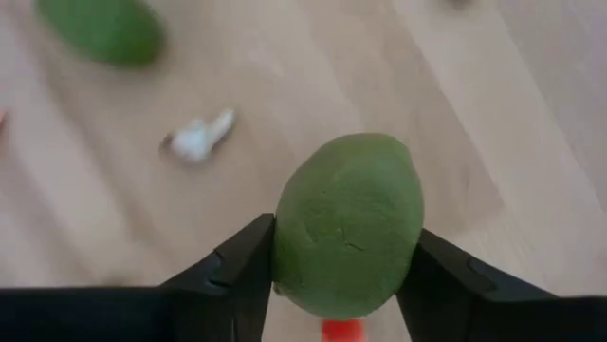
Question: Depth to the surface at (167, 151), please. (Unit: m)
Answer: 0.178

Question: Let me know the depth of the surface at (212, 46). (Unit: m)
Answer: 0.174

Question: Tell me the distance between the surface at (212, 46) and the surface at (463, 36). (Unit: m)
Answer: 0.140

